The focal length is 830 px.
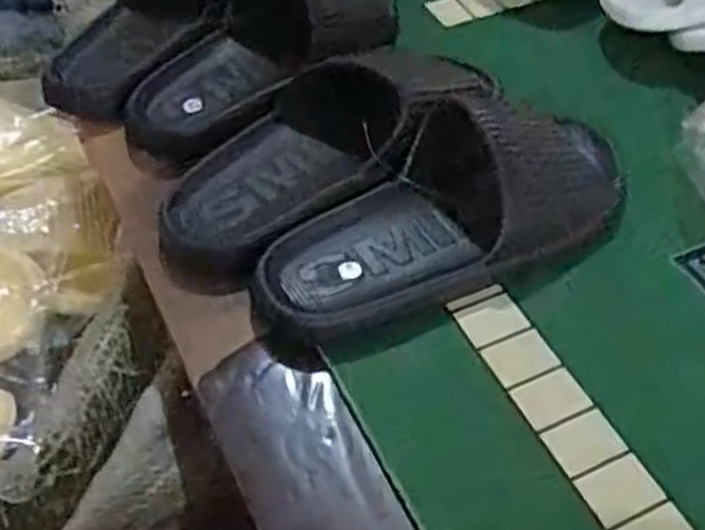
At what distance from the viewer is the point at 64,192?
0.701 meters

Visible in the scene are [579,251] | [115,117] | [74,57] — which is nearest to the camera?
[579,251]

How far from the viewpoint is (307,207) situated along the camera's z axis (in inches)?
20.81

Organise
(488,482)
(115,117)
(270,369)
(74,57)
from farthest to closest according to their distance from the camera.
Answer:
(74,57)
(115,117)
(270,369)
(488,482)

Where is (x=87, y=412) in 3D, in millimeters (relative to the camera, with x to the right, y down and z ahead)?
(-170, 96, 528)

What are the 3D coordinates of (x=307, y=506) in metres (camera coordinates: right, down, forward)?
(-0.023, 0.125, 0.424)

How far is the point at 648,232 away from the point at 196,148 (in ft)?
1.046

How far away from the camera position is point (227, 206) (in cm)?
55.6

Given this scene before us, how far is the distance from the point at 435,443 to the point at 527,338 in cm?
9.3

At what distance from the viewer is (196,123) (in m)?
0.609

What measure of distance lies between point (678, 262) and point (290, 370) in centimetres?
26.2

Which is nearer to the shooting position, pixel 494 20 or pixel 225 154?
pixel 225 154

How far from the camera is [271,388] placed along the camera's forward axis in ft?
1.539

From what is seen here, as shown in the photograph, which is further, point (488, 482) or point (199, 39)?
point (199, 39)

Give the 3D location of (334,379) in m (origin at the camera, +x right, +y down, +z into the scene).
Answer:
(-0.010, 0.066, 0.477)

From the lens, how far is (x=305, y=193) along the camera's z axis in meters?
0.542

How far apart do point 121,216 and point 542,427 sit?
352 mm

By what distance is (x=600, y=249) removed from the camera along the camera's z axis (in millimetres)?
537

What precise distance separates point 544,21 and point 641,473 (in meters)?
0.443

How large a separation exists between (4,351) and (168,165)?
6.92 inches

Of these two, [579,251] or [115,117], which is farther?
[115,117]

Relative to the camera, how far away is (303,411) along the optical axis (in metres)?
0.459

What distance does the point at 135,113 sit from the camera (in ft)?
2.044
